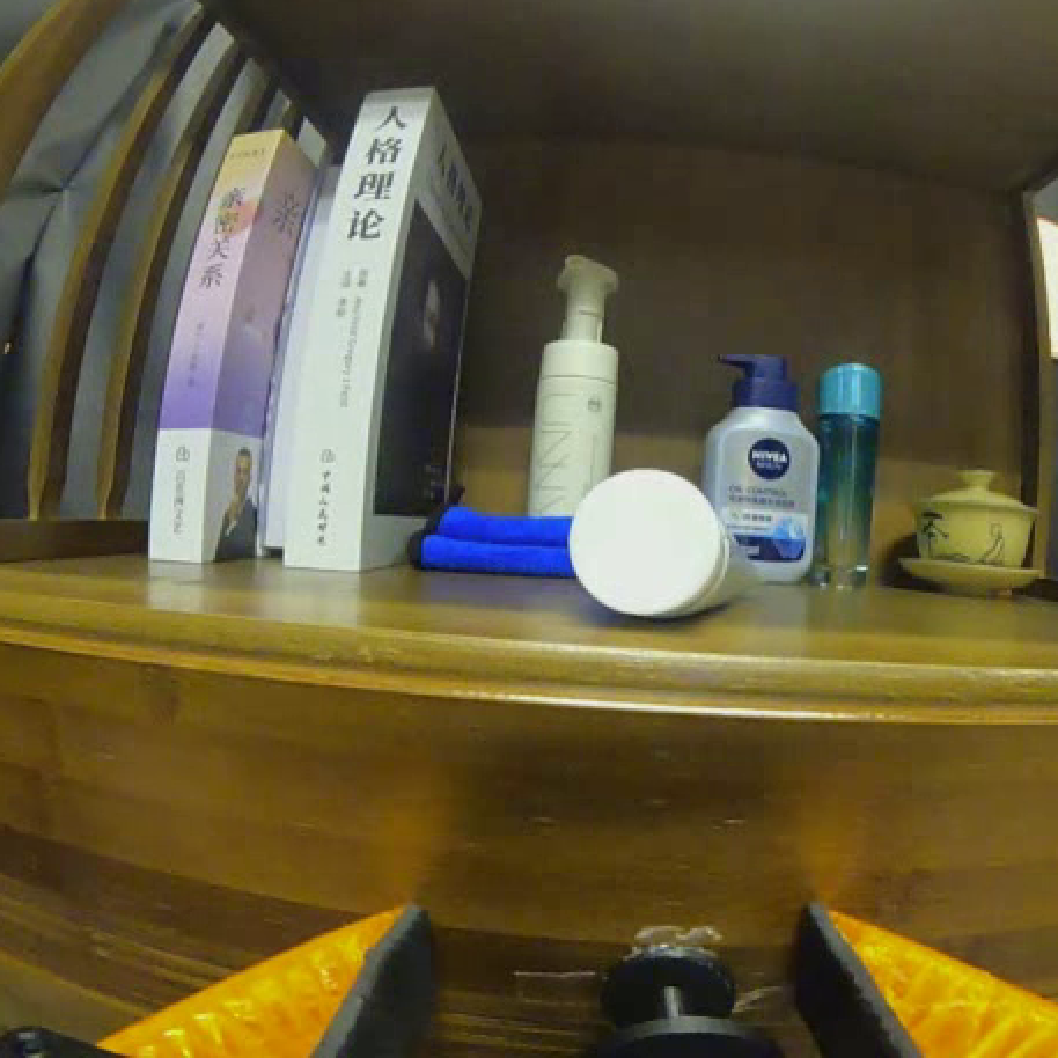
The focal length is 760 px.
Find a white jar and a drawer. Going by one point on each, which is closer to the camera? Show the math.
White jar: pixel (651, 545), depth ~ 18.0 cm
Drawer: pixel (616, 850), depth ~ 13.7 cm
Depths: 13.7 < 18.0
Closer: drawer
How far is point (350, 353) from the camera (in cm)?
27.9
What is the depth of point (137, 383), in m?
0.288
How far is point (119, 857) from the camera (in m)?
0.137
